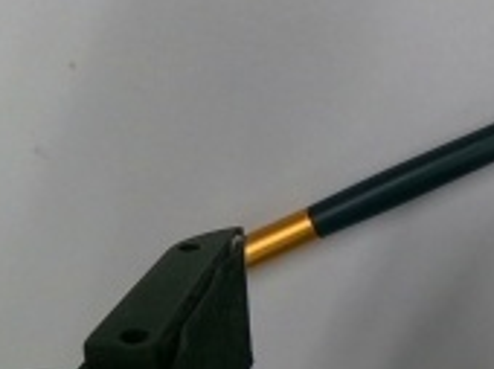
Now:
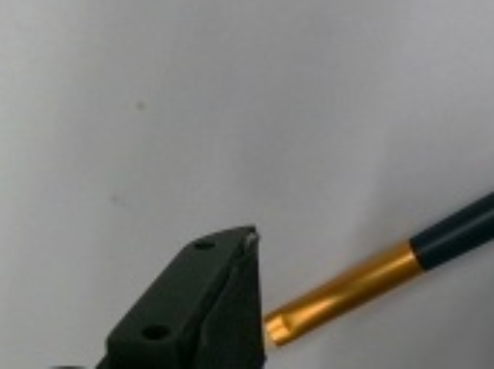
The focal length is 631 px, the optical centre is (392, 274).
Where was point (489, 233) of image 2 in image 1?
[380, 207]
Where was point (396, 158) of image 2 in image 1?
[303, 134]
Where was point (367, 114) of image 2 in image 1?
[280, 93]
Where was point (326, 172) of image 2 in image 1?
[239, 142]
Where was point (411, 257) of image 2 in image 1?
[307, 223]
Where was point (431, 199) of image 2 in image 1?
[332, 174]
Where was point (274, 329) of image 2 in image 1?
hidden
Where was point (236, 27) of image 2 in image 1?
[169, 5]
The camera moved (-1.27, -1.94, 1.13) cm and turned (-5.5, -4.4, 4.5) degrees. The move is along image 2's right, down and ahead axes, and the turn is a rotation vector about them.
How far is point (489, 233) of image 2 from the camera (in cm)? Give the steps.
In image 1: (380, 207)
Lens distortion: small
Corrected for the turn = (380, 207) rotated by (5.5, 4.4, -4.5) degrees = (421, 144)
Shift in y = 144 − 233 = -89 px
Pixels from centre = 144 − 274 = -130 px
Depth = (focal length × move down − pixels from centre × move ahead) ÷ shift = (631 × (-1.94) − (-130) × 1.13) ÷ (-89) = (-1224.14 − (-146.9)) ÷ (-89) = -1077.24 ÷ (-89) = 12.1 cm
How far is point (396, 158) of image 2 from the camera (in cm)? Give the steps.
In image 1: (303, 134)
Lens distortion: small
Corrected for the turn = (303, 134) rotated by (5.5, 4.4, -4.5) degrees = (337, 76)
Shift in y = 76 − 158 = -82 px
Pixels from centre = 76 − 274 = -198 px
Depth = (focal length × move down − pixels from centre × move ahead) ÷ shift = (631 × (-1.94) − (-198) × 1.13) ÷ (-82) = (-1224.14 − (-223.74)) ÷ (-82) = -1000.4 ÷ (-82) = 12.2 cm
